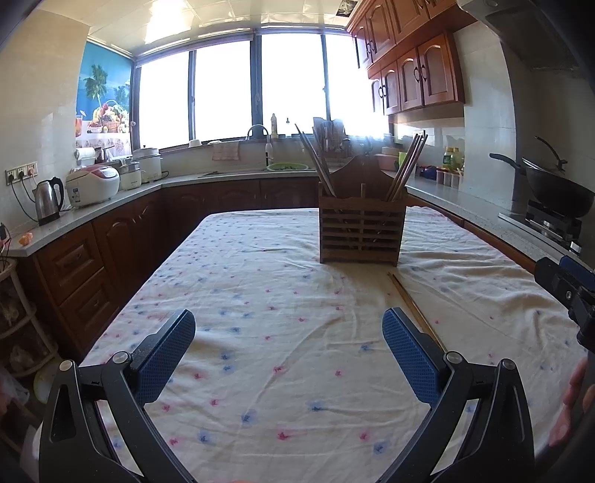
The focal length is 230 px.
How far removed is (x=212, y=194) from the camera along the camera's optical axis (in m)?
1.444

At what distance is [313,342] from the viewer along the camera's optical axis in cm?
22.8

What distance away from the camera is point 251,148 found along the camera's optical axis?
5.987 feet

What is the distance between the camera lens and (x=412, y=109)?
112.7 cm

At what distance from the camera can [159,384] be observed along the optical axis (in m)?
0.065

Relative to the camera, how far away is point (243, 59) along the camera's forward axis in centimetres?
167.5

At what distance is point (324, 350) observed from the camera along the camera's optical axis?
0.216 meters

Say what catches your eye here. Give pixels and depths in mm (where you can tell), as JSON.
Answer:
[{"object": "wooden slatted utensil holder", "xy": [360, 230], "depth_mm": 364}, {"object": "cloth-covered table", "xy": [260, 316], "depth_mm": 270}, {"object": "kettle", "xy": [48, 201]}]

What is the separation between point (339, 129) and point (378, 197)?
5.028 ft

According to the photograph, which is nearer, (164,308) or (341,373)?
(341,373)

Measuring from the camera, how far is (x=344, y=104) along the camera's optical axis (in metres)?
1.864

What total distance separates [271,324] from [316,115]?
6.963ft

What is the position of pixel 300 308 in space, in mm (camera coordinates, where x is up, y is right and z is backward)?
(-81, 18, -283)

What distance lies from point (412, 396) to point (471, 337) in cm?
12.3

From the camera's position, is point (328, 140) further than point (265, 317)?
Yes

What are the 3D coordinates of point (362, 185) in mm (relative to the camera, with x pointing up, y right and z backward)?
(91, 120, -340)

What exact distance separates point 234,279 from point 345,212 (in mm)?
205

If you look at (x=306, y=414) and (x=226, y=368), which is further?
(x=226, y=368)
